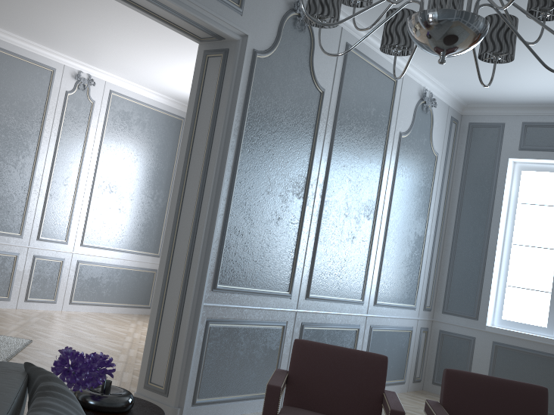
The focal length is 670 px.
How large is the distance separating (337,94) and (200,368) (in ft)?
7.03

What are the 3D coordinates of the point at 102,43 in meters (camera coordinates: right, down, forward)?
(-1.68, -1.59, 6.36)

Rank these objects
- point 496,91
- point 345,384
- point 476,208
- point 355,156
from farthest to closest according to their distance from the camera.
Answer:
point 476,208 → point 496,91 → point 355,156 → point 345,384

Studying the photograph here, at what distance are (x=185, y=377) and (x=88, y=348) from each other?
198 cm

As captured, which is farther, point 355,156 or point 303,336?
point 355,156

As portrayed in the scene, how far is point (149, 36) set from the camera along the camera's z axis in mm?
5910

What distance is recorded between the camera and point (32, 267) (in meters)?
7.02

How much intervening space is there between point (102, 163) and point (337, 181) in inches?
147

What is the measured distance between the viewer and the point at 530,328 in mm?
6152

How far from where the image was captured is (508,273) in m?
6.34

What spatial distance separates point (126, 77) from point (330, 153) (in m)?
3.75

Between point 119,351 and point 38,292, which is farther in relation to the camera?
point 38,292

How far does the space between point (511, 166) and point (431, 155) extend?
0.84 m

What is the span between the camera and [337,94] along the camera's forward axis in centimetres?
476

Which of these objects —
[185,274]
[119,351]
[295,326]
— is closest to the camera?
[185,274]

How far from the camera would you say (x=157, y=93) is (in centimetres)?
816

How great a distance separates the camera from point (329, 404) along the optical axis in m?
3.13

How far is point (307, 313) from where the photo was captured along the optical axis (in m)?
4.70

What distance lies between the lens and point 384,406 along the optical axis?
301cm

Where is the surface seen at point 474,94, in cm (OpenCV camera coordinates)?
(179, -102, 619)

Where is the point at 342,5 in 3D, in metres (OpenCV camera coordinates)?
(0.44, -1.37, 4.55)

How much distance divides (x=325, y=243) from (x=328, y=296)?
40 cm

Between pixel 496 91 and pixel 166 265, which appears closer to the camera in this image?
pixel 166 265
